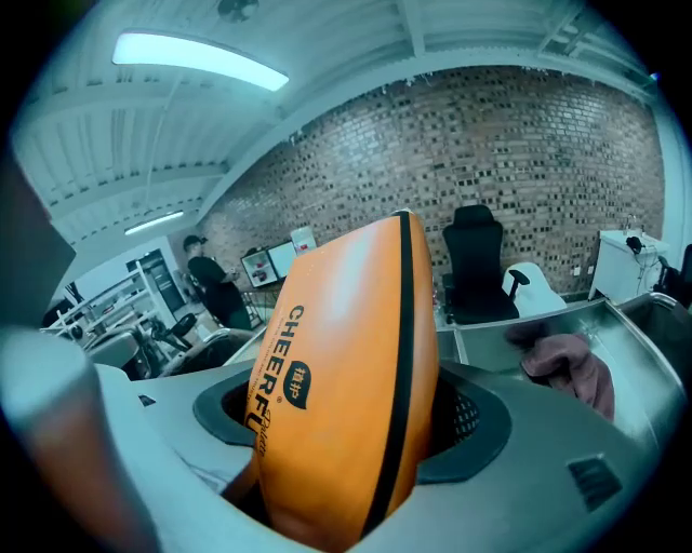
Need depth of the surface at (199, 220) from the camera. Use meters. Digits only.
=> 4.765
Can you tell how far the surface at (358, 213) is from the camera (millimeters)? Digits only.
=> 2342
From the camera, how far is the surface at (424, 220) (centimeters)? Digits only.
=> 198.6
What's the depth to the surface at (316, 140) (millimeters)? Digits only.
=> 2071
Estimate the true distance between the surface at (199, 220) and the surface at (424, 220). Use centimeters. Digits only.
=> 719.6
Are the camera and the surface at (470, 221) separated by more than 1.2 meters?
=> Yes.
